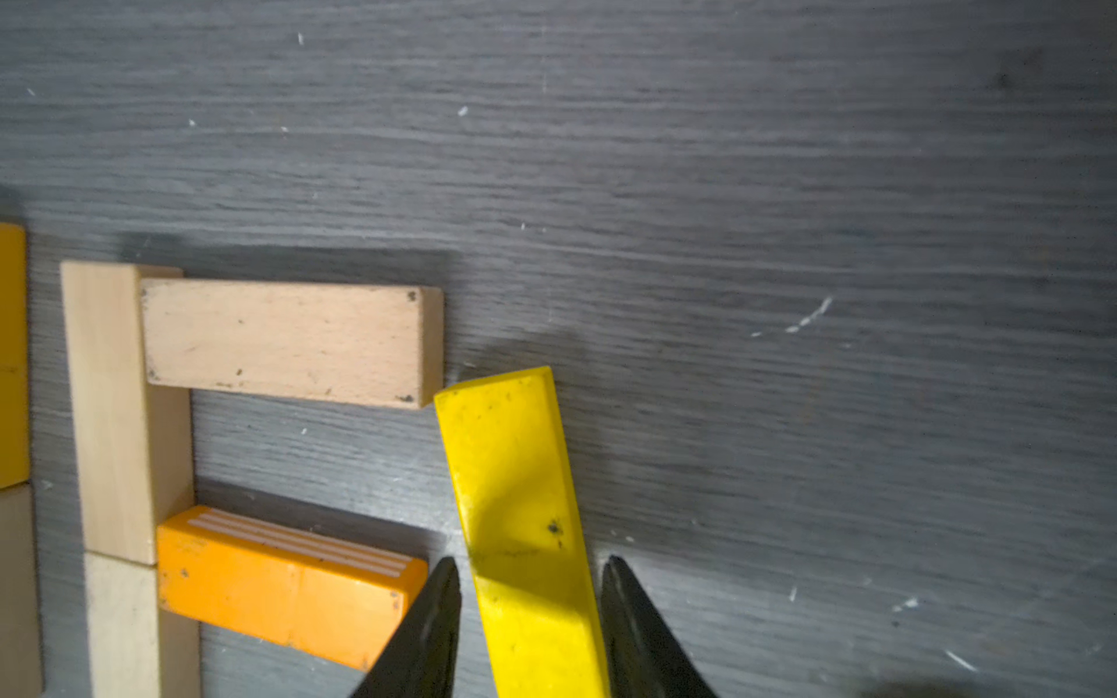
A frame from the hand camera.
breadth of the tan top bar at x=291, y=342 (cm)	3
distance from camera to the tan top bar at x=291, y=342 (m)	0.11
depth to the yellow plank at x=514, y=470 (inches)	4
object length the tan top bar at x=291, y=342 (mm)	91
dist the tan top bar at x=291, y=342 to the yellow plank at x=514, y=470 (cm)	7
